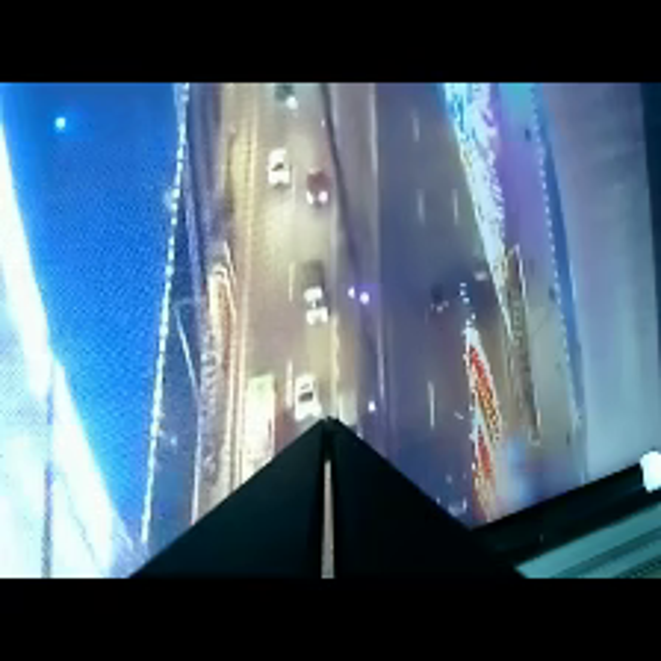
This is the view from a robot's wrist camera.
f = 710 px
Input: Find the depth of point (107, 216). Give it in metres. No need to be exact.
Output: 0.31 metres.
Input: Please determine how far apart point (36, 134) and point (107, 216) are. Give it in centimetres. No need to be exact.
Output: 4 centimetres.
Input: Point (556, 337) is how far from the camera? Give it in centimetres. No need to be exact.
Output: 42 centimetres.
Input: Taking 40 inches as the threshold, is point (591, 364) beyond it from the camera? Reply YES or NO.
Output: NO.
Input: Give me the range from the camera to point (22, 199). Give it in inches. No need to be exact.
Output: 12 inches.
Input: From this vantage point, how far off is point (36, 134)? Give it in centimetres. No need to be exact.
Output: 30 centimetres.
